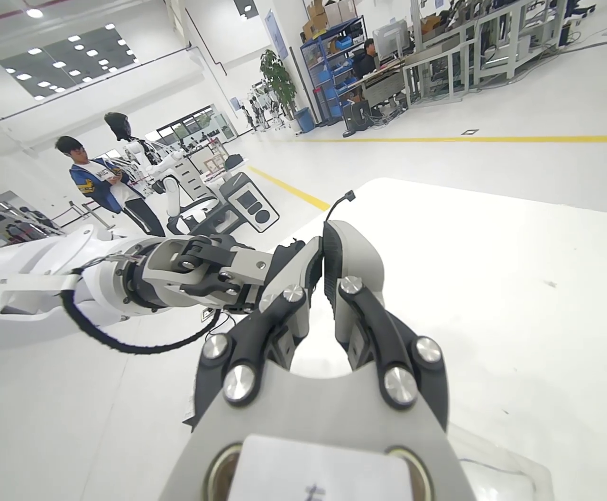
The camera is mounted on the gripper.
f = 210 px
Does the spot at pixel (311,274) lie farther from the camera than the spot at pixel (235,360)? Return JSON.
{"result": true}

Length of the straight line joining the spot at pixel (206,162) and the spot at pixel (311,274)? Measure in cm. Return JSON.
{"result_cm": 310.5}

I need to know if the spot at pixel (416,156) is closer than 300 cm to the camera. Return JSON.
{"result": true}

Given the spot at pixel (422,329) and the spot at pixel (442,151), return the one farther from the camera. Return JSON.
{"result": "spot at pixel (442,151)"}

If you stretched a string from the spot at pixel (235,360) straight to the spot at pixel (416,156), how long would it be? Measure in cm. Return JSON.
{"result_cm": 257.7}

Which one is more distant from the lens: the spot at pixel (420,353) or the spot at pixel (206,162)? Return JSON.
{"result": "spot at pixel (206,162)"}

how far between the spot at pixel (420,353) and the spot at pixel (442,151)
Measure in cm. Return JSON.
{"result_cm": 253.6}

